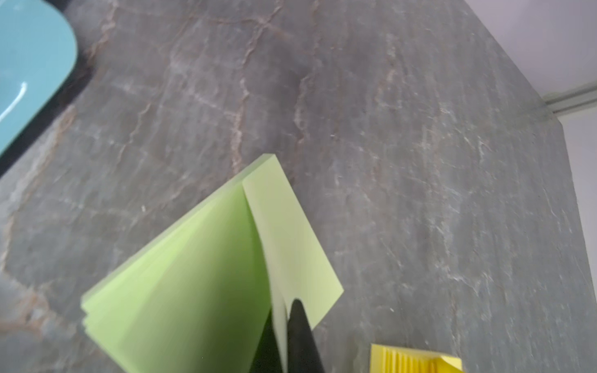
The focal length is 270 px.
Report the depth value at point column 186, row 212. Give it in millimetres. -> 117 mm
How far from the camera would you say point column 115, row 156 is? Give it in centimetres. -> 10.4 cm
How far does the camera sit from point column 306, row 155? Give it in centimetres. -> 16.1 cm
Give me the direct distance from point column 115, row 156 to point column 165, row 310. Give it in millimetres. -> 59 mm
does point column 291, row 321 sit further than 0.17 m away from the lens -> No
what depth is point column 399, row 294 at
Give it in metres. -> 0.188 m
